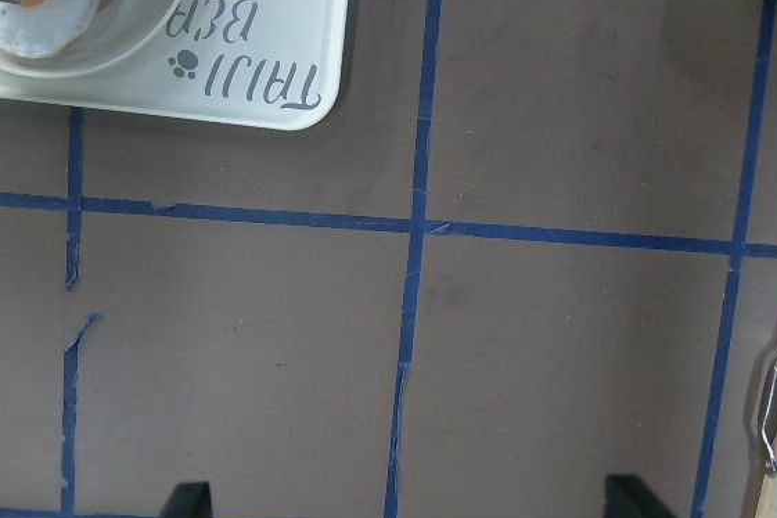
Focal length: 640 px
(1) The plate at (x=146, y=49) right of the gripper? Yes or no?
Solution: No
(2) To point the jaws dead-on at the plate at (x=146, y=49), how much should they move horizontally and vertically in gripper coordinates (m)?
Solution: 0.158 left, 0.171 up
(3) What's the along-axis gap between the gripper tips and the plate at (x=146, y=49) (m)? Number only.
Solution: 0.305
